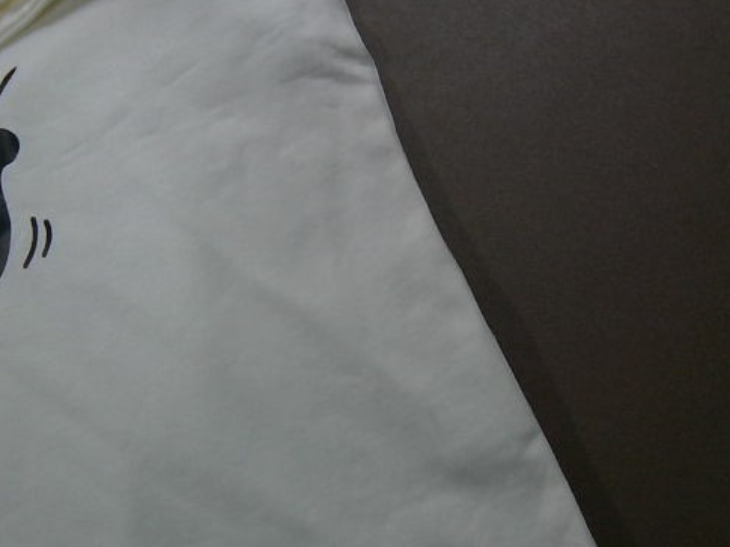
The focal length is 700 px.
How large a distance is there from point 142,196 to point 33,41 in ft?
0.321

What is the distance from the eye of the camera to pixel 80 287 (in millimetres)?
275

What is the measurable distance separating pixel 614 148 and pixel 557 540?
0.126m

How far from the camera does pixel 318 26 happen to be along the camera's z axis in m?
0.269

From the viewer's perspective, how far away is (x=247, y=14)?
0.279 metres

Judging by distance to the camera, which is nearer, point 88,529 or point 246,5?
point 88,529

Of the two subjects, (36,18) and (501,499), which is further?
(36,18)

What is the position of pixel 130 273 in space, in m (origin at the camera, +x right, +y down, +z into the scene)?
(-0.091, 0.000, 0.270)

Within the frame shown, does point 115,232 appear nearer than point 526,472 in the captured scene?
No

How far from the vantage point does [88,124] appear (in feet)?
0.946

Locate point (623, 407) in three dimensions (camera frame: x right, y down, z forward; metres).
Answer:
(0.080, 0.041, 0.217)

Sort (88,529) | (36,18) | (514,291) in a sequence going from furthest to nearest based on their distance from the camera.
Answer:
(36,18)
(88,529)
(514,291)

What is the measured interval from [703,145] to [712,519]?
11.4 cm

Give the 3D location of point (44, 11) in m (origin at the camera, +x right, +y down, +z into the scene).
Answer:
(-0.143, -0.117, 0.306)

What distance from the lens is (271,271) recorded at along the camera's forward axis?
255 millimetres

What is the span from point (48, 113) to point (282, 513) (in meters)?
0.192

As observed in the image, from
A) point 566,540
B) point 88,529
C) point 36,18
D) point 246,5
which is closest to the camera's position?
point 566,540

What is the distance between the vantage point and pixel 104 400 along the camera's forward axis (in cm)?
26.4

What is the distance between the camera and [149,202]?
27.3cm

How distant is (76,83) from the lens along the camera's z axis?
294mm

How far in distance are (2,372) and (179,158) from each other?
0.112 m

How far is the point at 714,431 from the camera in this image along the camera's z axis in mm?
208

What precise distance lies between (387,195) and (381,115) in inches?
1.22
